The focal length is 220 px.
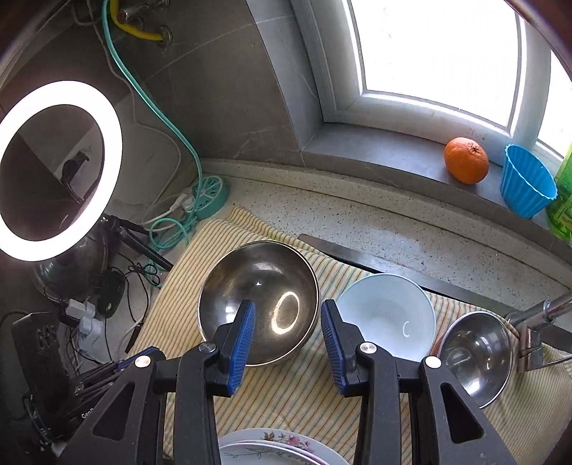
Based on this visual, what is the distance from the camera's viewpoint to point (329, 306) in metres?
0.107

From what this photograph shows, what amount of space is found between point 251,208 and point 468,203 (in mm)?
402

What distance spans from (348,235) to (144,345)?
1.364ft

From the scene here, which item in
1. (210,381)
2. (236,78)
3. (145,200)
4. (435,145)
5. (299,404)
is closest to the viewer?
(210,381)

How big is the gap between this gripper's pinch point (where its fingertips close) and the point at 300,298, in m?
0.111

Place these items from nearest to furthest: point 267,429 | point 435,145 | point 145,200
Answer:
1. point 267,429
2. point 435,145
3. point 145,200

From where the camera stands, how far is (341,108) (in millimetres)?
354

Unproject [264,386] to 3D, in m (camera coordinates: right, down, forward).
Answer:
(-0.029, 0.174, 0.239)

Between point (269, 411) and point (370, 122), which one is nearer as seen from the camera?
point (269, 411)

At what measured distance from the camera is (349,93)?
319mm

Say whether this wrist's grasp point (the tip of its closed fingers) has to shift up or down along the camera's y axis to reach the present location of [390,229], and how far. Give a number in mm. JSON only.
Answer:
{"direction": "up", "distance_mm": 68}

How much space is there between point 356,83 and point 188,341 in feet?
1.697

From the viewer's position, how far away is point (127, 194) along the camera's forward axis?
42.0cm

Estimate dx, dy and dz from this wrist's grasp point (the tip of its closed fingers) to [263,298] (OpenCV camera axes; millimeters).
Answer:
(-31, 25, 137)

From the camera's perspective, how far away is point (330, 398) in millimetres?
212

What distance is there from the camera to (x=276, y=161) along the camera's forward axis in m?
0.415

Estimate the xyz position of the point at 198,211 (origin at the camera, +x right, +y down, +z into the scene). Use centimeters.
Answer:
(-19.3, -7.9, 44.9)

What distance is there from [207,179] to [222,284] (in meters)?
0.335

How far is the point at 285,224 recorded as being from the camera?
0.400 m

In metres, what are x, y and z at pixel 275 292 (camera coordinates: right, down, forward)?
(-0.014, 0.052, 0.261)

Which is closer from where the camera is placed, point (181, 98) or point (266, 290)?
point (266, 290)

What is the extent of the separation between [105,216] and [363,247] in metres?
0.452

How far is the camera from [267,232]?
0.392 meters

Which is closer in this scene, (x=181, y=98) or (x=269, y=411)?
(x=269, y=411)

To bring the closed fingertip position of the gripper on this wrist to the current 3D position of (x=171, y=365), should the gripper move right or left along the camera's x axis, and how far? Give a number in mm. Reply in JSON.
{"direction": "left", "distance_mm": 46}

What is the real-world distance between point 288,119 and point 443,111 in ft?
0.876

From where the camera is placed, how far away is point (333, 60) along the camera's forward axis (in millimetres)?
271
